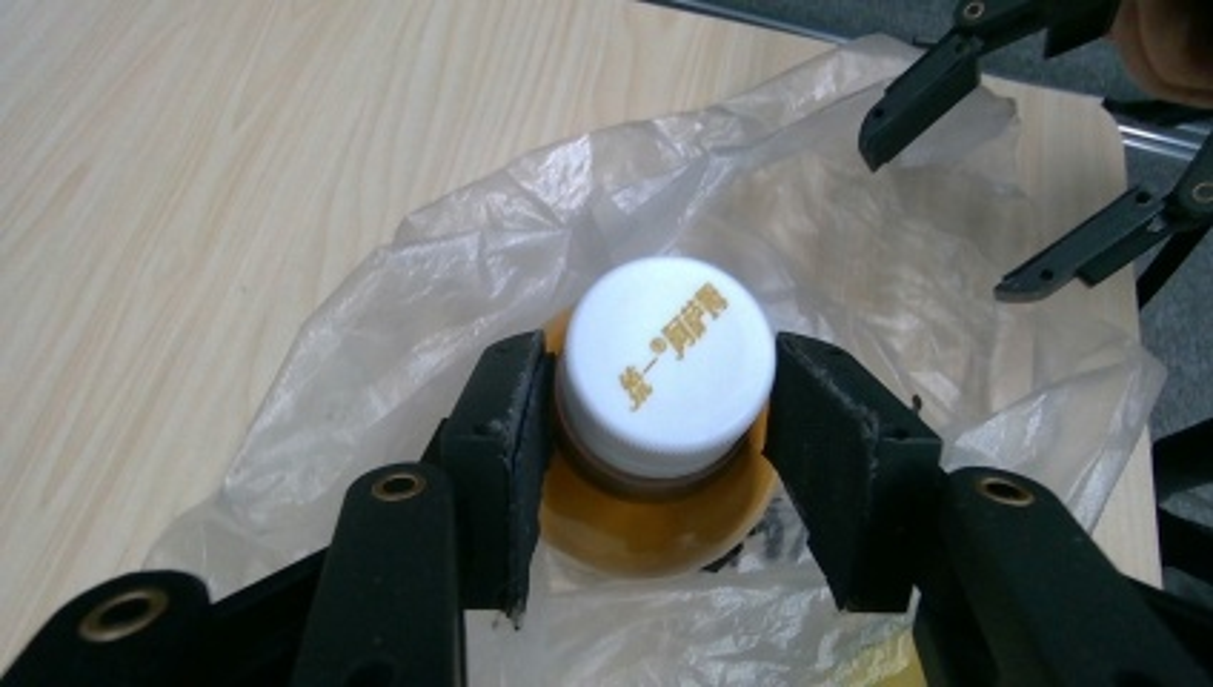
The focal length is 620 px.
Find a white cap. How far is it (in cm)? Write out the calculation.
Pixel: (665, 367)
Edges: (590, 456), (731, 279)
Apparent size = √((731 − 590)² + (456 − 279)²) = 226 px
Real size ≈ 3.0 cm
Distance = focal length × real size ÷ apparent size = 620 × 3.0 ÷ 226 = 8.2 cm
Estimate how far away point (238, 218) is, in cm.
27.9
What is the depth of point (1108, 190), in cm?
30.3
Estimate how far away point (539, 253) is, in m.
0.212
